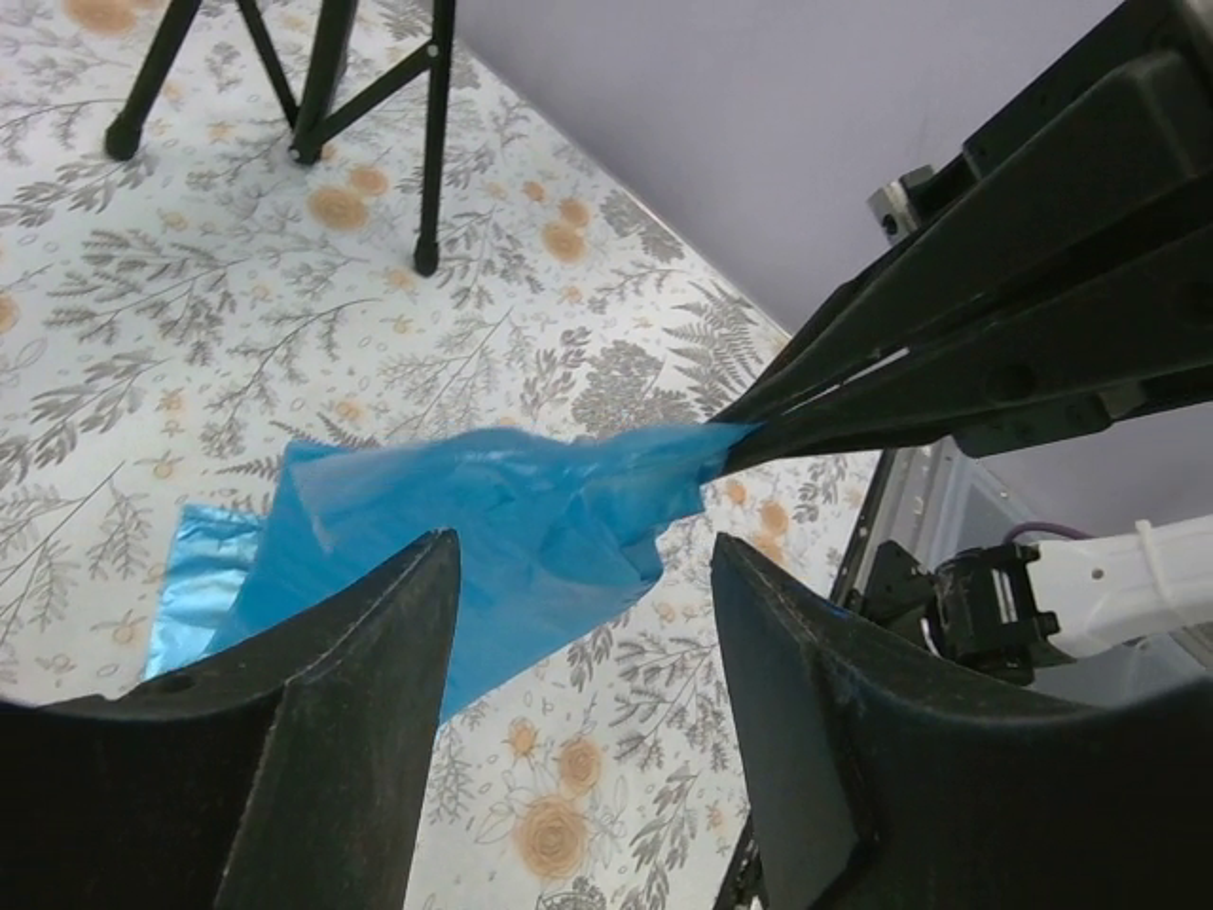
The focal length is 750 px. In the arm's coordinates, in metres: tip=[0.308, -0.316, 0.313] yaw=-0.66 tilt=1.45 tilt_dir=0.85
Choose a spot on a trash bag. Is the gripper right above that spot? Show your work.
Trash bag: pixel (558, 522)
Going straight down, the gripper lands at: (321, 769)
Gap right in the image ≈ 0.004 m
Gap up in the image ≈ 0.019 m
Image right, in the arm's axes = (cos(yaw), sin(yaw)) = (cos(-0.66), sin(-0.66)) = (0.790, -0.613)
Image up, in the arm's axes = (-sin(yaw), cos(yaw)) = (0.613, 0.790)
Move = gap right * image right + gap up * image up = 0.004 * (0.790, -0.613) + 0.019 * (0.613, 0.790) = (0.015, 0.013) m
Goal = tip + move = (0.308, -0.316) + (0.015, 0.013) = (0.323, -0.303) m
Length of the move = sqrt(0.015^2 + 0.013^2) = 0.01985 m
Lined up (within 0.02 m)? 0.01985 < 0.02, so yes
